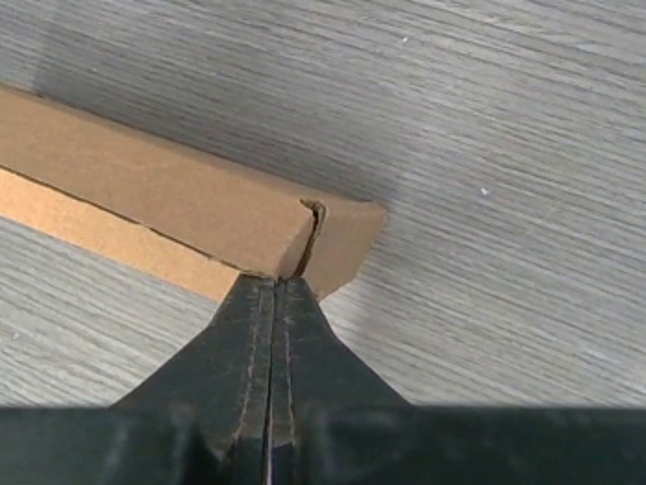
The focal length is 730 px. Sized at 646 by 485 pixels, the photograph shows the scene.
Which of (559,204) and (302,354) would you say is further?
(559,204)

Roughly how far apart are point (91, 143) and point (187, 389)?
87 mm

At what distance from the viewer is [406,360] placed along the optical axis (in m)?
0.23

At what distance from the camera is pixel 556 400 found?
0.724ft

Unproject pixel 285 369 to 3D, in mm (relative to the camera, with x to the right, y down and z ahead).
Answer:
(-5, 16, 95)

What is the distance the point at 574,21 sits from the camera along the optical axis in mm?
214

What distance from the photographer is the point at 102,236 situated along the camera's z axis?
15.1 cm

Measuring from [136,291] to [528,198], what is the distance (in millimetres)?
133

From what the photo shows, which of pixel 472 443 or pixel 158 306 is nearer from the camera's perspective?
pixel 472 443

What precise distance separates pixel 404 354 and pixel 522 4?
0.369ft

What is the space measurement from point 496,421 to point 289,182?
184 millimetres

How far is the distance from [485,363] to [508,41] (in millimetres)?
98

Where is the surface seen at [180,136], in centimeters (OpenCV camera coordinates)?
(-4.9, -3.6, 24.3)

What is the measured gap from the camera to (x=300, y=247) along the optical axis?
14.5 cm

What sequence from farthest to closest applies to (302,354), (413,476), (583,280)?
(583,280), (302,354), (413,476)

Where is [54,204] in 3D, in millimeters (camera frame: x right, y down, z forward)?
(-56, -8, 148)

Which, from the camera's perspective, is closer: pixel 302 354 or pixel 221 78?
pixel 302 354

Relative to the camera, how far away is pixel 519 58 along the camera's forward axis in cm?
21.8

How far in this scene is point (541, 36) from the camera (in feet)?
0.71

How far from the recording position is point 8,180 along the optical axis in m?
0.15

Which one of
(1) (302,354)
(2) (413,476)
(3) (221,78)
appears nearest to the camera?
(2) (413,476)

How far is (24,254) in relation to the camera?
0.26 meters
